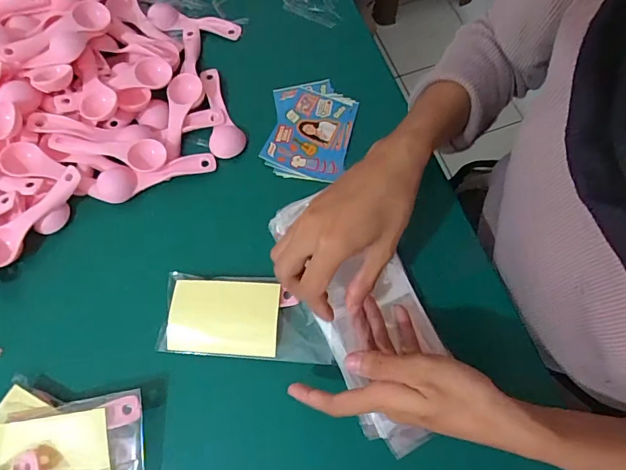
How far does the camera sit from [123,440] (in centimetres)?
32.8

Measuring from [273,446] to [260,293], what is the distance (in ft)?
0.394

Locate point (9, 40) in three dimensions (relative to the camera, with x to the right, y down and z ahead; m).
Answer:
(-0.296, -0.190, 0.419)

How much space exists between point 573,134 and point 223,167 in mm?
305

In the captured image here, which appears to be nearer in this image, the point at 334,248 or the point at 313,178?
the point at 334,248

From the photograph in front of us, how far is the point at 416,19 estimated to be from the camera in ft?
4.652

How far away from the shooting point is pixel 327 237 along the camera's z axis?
271 millimetres

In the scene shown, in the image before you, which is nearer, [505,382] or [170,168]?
[505,382]

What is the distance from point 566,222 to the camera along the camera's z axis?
10.85 inches

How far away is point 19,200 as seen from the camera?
0.394m

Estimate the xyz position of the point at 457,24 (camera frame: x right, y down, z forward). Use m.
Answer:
(0.495, -0.724, 1.474)

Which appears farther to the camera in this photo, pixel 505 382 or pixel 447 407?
pixel 505 382

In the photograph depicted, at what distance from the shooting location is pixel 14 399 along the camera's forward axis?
34.0 cm

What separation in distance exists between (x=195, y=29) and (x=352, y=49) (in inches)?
6.77

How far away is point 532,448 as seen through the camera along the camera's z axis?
0.262 meters

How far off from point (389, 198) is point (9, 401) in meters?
0.332

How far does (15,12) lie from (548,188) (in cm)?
52.3

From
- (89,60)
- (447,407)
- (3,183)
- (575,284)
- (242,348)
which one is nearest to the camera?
(447,407)

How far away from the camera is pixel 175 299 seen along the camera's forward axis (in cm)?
36.9

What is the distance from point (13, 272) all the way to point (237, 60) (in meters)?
0.303

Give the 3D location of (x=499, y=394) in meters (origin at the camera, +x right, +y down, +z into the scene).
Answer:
(0.114, 0.097, 0.263)

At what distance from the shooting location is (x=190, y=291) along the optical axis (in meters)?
0.368

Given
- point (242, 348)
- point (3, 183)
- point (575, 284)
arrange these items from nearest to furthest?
point (575, 284) < point (242, 348) < point (3, 183)
